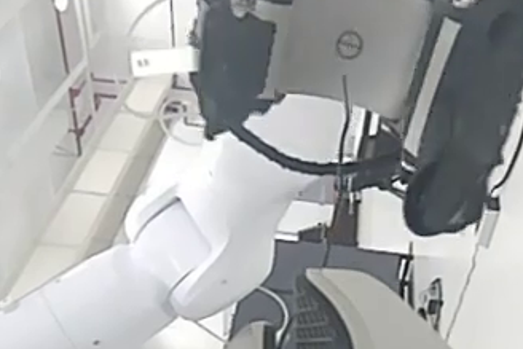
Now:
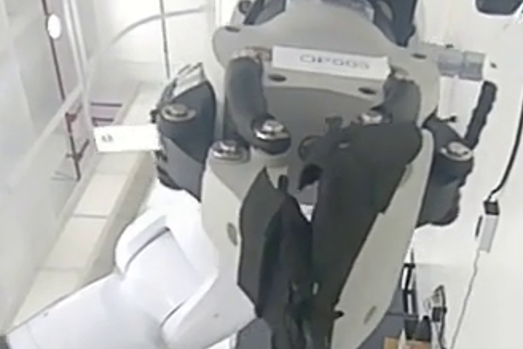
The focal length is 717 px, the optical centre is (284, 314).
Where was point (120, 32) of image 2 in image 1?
[130, 9]
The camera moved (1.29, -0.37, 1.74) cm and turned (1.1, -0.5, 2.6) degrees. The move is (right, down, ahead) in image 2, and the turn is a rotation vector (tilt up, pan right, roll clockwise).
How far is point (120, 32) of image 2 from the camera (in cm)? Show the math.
In image 1: (130, 9)
Lens distortion: small
Without the rotation = (130, 9) rotated by (-1.1, 0.5, -2.6) degrees = (124, 33)
Disparity in x = 124 - 120 = 4 px, too small to triangulate
Depth by eye ≈ 732.1 cm
